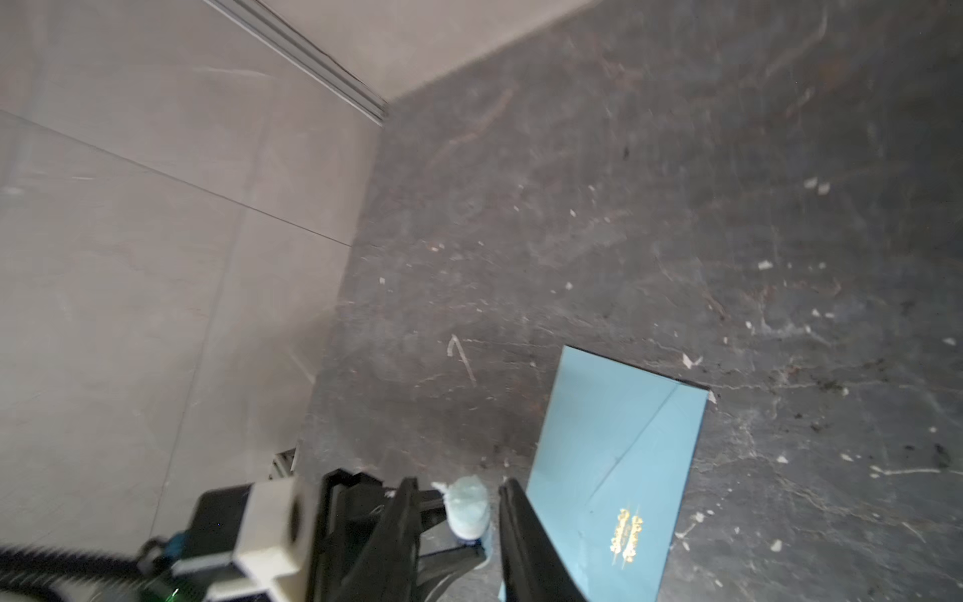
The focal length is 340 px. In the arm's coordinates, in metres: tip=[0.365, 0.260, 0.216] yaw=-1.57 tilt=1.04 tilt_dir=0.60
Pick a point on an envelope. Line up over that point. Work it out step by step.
Envelope: pixel (623, 419)
Going straight down, the gripper lands at: (660, 449)
Gap right in the image: about -0.022 m
Gap up in the image: about 0.019 m
Image right, in the arm's axes = (cos(yaw), sin(yaw)) = (cos(-1.57), sin(-1.57)) = (0.001, -1.000)
Image up, in the arm's axes = (-sin(yaw), cos(yaw)) = (1.000, 0.001)
Move = gap right * image right + gap up * image up = -0.022 * (0.001, -1.000) + 0.019 * (1.000, 0.001) = (0.019, 0.022) m
Target = tip + move = (0.365, 0.260) + (0.019, 0.022) = (0.384, 0.282) m
Distance to move = sqrt(0.019^2 + 0.022^2) = 0.029 m
Lined up to begin with (within 0.02 m)? 0.029 >= 0.02, so no
